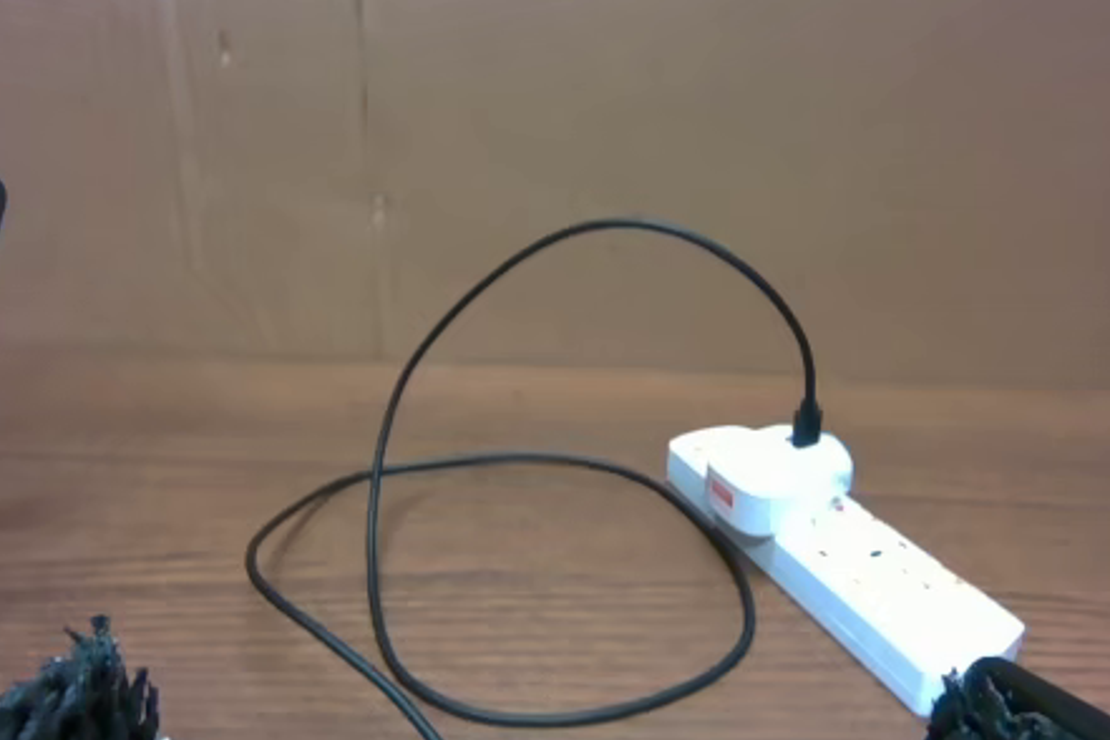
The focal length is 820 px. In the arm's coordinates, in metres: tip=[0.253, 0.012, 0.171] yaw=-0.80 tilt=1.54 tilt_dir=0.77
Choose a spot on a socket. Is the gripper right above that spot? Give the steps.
Socket: pixel (872, 577)
Where the gripper would land: below the picture
Gap right in the picture ≈ 0.137 m
Gap up in the picture ≈ 0.218 m
Picture right, in the arm's axes = (cos(yaw), sin(yaw)) = (cos(-0.80), sin(-0.80)) = (0.697, -0.717)
Picture up, in the arm's axes = (-sin(yaw), cos(yaw)) = (0.717, 0.697)
Move = gap right × picture right + gap up × picture up = 0.137 × (0.697, -0.717) + 0.218 × (0.717, 0.697) = (0.252, 0.054) m
New position = tip + move = (0.253, 0.012) + (0.252, 0.054) = (0.505, 0.066) m
Length of the move = √(0.252² + 0.054²) = 0.258 m
Lined up (within 0.02 m)? 0.258 ≥ 0.02, so no
